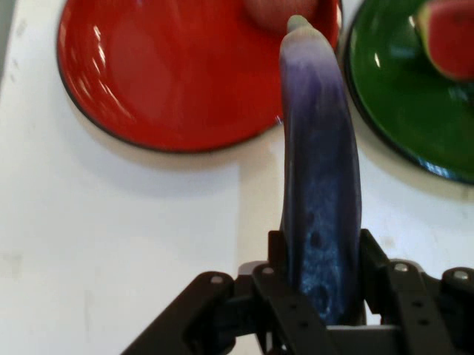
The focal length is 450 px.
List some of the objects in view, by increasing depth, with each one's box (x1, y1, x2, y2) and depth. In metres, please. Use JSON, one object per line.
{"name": "red watermelon slice", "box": [416, 0, 474, 81], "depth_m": 0.311}
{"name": "green plate", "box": [344, 0, 474, 183], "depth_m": 0.359}
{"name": "red plate", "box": [57, 0, 339, 152], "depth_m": 0.401}

